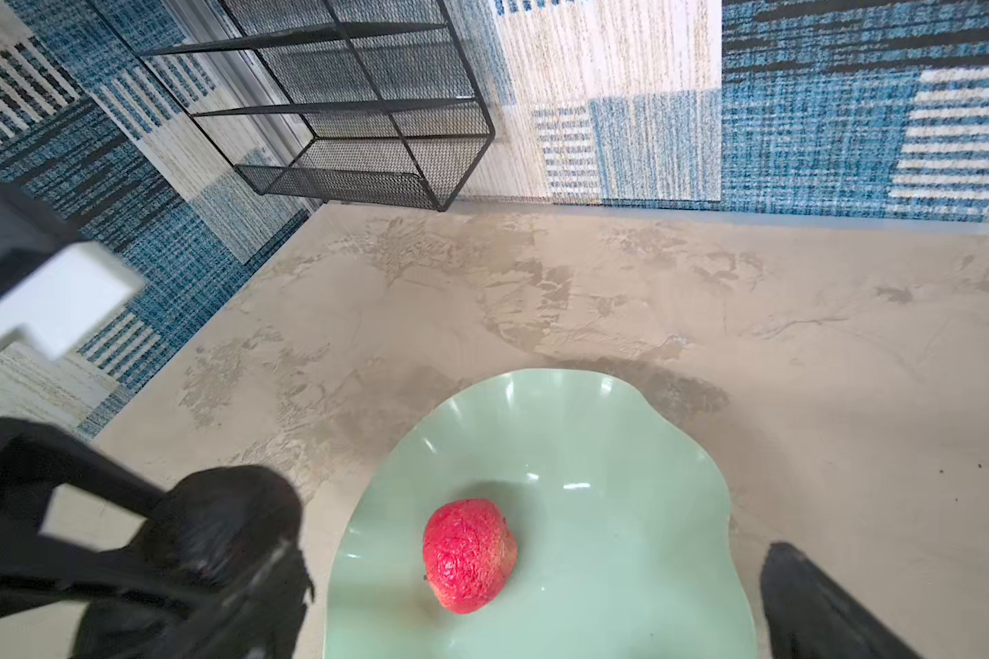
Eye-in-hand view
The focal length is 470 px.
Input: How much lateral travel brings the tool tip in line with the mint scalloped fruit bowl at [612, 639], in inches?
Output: right 1.8
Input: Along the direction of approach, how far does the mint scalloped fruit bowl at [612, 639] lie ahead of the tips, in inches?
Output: 3.6
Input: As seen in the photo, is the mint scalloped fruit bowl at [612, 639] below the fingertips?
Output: yes
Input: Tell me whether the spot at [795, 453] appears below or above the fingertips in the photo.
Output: above
